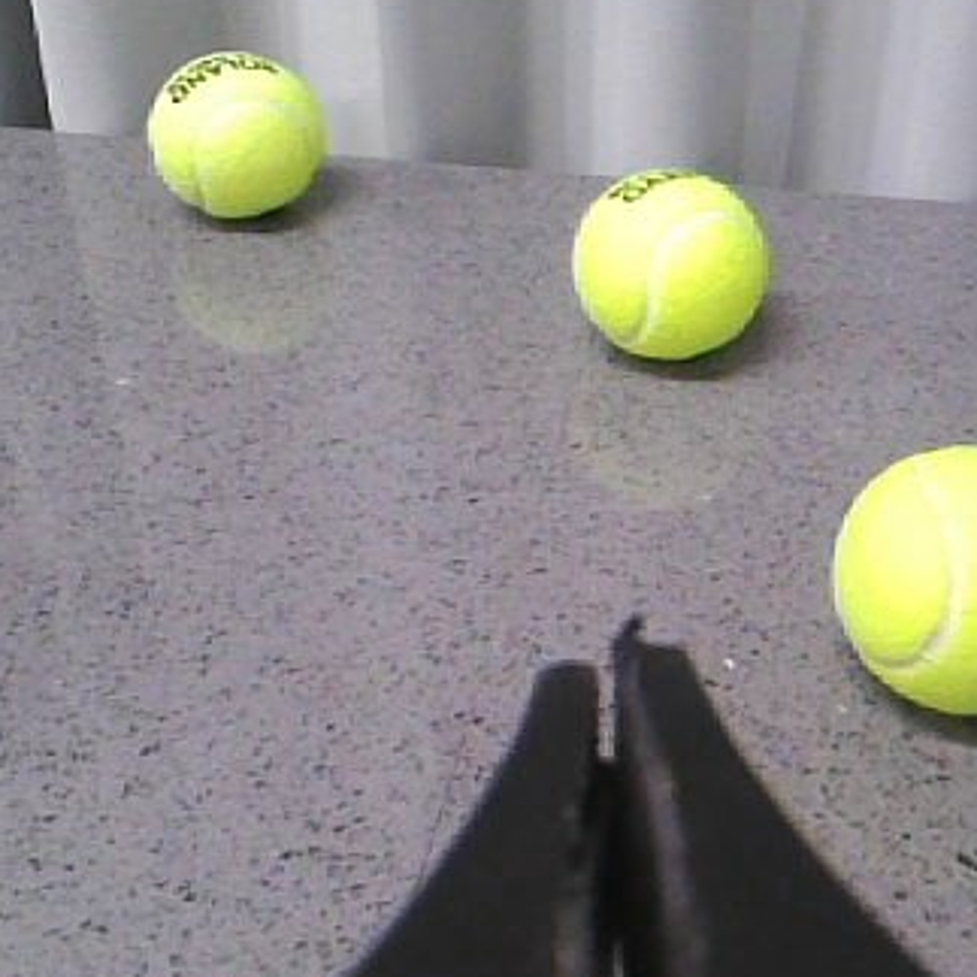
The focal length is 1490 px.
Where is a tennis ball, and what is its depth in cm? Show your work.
Pixel: (972, 567)
Endpoints: (970, 446), (970, 712)
Span in the image = 712 - 446 = 266 px
True span ~ 6.5 cm
Depth = focal length * true span / span in the image = 1490 * 6.5 / 266 = 36.4 cm
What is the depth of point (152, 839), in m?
0.345
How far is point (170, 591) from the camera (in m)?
0.419
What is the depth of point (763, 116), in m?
0.679
